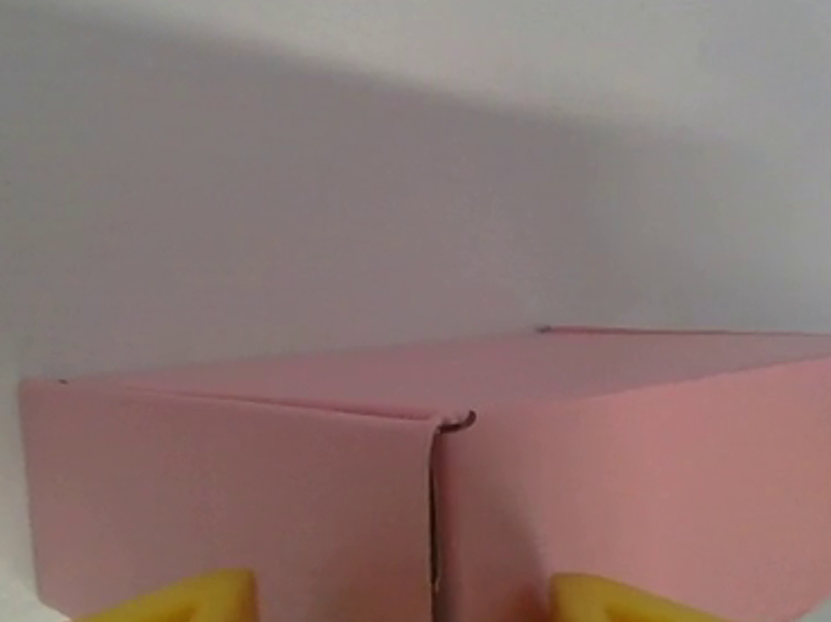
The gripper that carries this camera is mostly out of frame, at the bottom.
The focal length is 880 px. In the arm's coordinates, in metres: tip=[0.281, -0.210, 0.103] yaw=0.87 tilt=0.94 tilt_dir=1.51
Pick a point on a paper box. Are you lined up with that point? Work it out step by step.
Paper box: pixel (403, 490)
Going straight down, the gripper lands at: (417, 616)
Error right in the picture ≈ -0.009 m
Error up in the picture ≈ 0.015 m
Picture right, in the arm's axes = (cos(yaw), sin(yaw)) = (cos(0.87), sin(0.87)) = (0.645, 0.764)
Picture up, in the arm's axes = (-sin(yaw), cos(yaw)) = (-0.764, 0.645)
Move = error right * picture right + error up * picture up = -0.009 * (0.645, 0.764) + 0.015 * (-0.764, 0.645) = (-0.017, 0.003) m
New position = tip + move = (0.281, -0.210) + (-0.017, 0.003) = (0.264, -0.207) m
Length of the move = sqrt((-0.017)^2 + 0.003^2) = 0.017 m
Lined up (within 0.02 m)? 0.017 < 0.02, so yes
